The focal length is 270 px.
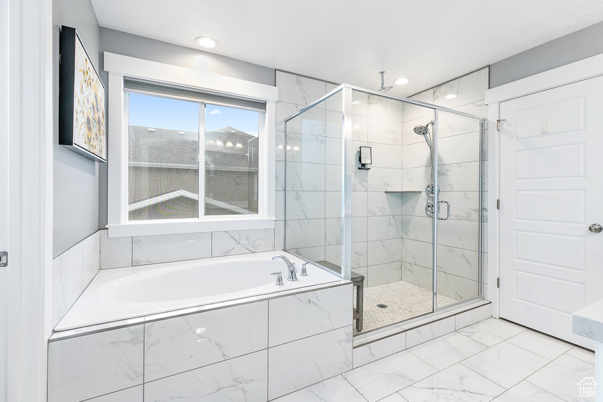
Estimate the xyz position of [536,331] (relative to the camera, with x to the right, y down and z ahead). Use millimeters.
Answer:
(1998, 1105, 2291)

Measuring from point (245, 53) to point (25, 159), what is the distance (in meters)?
1.87

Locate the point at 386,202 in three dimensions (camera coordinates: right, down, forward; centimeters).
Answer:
(86, 2, 271)

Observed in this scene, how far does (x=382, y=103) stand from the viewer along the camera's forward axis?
221cm

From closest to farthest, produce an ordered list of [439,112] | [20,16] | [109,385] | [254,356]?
[20,16], [109,385], [254,356], [439,112]

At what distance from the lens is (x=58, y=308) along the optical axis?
1.22 metres

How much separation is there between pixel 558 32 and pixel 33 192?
3.40 m

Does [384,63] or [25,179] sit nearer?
[25,179]

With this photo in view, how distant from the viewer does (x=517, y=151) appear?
7.81 ft

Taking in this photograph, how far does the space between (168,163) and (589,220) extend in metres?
3.30

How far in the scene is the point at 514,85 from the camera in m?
2.38

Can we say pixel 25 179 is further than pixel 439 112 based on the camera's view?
No

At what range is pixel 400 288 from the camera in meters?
2.70

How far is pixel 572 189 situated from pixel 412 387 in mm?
1896

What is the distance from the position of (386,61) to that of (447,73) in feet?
2.42

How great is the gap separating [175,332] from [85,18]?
1902mm

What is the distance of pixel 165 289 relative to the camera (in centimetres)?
202

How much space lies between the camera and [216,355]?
1402 mm

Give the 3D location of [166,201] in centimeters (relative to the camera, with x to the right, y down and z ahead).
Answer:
(-115, 0, 231)

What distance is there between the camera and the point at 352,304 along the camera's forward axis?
1.84 metres

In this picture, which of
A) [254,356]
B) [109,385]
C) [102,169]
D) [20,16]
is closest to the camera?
[20,16]

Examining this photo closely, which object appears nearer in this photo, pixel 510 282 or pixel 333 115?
pixel 333 115

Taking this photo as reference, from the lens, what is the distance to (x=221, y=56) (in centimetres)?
242
